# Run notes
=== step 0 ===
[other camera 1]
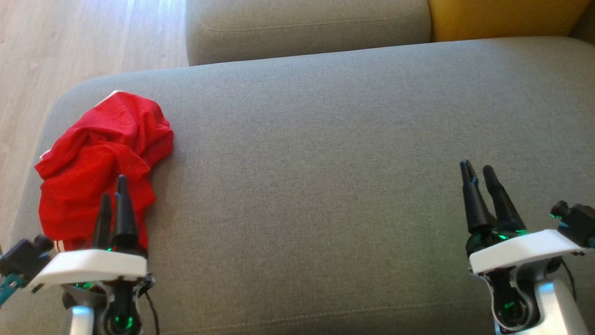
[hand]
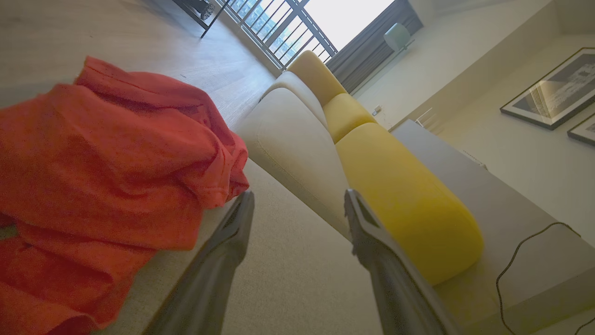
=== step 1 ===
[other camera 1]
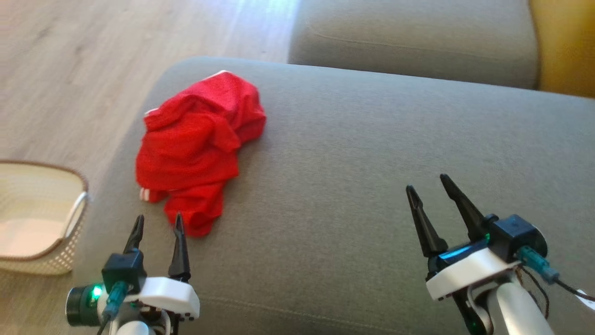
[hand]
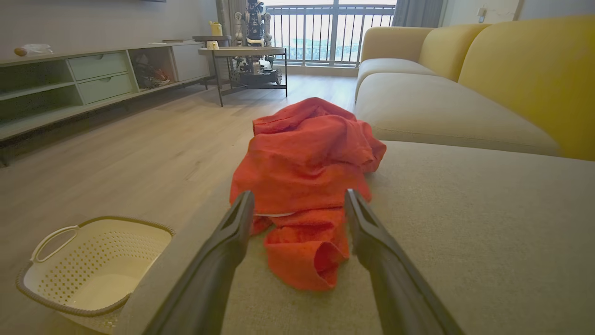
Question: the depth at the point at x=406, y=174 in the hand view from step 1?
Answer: 0.4 m

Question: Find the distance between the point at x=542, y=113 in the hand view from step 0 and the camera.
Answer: 1.3 m

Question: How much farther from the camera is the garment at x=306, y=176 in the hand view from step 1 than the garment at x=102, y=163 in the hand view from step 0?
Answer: 0.1 m

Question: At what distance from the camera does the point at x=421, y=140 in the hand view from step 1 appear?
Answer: 0.6 m

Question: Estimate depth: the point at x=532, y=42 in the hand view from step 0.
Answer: 1.6 m

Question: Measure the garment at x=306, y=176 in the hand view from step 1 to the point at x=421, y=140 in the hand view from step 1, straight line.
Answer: 0.5 m

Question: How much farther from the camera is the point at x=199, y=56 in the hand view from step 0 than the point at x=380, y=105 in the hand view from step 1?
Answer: 0.9 m

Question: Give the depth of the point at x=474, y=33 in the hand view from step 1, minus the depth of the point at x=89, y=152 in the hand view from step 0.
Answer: 1.2 m

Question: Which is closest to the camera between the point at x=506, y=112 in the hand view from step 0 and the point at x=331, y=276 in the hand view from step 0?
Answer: The point at x=331, y=276 in the hand view from step 0

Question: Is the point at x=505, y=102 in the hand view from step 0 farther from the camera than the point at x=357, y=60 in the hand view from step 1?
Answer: No

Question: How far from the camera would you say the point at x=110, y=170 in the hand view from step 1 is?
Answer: 1.1 m

